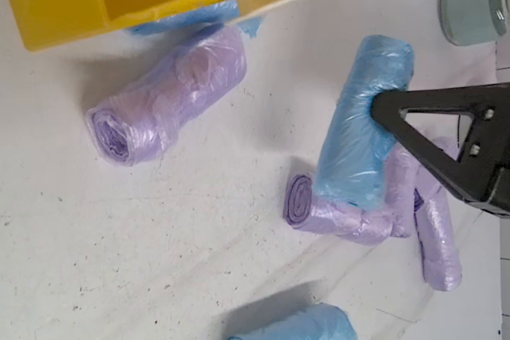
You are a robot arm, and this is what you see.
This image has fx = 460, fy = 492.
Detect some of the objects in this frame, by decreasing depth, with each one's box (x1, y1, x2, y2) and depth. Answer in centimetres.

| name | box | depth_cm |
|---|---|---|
| purple plastic bag roll | [284, 174, 395, 246] | 33.9 |
| purple plastic bag roll | [87, 24, 247, 166] | 22.9 |

